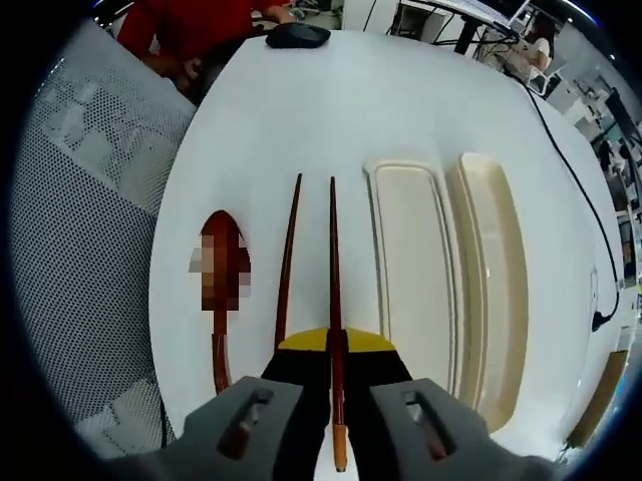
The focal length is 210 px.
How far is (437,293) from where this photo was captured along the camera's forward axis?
0.129 metres

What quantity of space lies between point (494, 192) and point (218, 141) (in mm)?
251

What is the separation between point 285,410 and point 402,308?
0.099 metres

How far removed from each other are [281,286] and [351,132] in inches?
5.27

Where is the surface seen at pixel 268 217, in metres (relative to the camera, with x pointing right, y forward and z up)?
(-0.044, 0.143, 0.012)

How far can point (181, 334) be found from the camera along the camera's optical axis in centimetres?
11.7

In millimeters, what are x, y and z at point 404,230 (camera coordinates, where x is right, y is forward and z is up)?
(51, 141, 3)

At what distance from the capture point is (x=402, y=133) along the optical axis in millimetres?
167

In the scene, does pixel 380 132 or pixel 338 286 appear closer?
pixel 338 286

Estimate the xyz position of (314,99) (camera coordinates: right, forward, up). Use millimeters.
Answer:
(-17, 178, 133)

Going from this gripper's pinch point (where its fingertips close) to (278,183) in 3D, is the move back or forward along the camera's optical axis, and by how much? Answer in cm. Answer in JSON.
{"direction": "forward", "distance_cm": 2.3}

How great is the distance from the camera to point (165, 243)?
0.447 feet

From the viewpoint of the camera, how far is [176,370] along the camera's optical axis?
0.354 feet

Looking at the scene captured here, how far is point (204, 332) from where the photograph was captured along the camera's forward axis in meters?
0.119

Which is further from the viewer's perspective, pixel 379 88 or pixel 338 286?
pixel 379 88

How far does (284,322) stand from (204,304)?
0.060 meters

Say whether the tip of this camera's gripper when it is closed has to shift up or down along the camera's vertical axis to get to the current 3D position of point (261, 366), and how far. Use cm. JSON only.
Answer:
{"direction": "down", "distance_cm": 3.1}

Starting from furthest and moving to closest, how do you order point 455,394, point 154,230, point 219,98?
1. point 219,98
2. point 154,230
3. point 455,394

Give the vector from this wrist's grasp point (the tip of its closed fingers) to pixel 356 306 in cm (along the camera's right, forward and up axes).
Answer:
(0.4, 0.0, 1.1)

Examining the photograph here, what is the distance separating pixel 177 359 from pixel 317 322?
12.0cm

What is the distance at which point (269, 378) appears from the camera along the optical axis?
66 millimetres

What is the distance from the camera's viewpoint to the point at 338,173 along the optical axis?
0.502 feet

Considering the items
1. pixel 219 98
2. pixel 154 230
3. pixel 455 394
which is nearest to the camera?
pixel 455 394

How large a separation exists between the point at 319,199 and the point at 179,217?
0.118 m

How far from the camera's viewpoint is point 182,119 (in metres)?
0.170

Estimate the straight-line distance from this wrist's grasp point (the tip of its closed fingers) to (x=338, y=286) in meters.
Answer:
0.025
